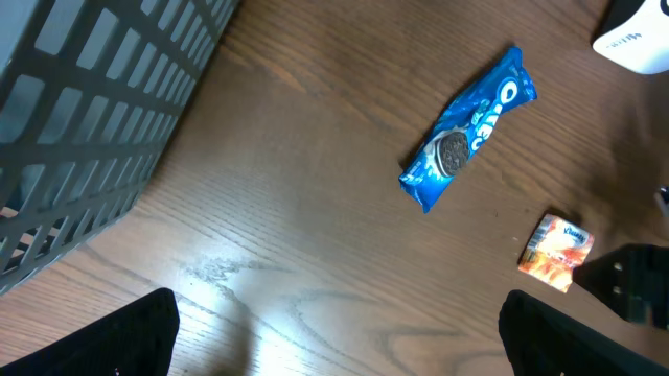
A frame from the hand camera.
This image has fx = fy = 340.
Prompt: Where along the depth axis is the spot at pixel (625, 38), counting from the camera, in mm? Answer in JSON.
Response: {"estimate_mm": 353}

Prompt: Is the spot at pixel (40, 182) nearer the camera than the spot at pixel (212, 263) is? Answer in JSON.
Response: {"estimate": true}

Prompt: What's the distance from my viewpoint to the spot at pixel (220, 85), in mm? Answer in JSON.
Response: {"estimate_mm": 346}

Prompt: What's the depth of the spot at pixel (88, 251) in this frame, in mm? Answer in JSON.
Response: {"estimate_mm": 346}

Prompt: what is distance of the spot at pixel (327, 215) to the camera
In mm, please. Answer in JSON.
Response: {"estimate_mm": 372}

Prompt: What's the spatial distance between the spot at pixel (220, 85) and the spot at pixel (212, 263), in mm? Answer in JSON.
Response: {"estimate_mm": 187}

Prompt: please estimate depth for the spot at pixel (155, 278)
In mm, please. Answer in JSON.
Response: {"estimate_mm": 356}

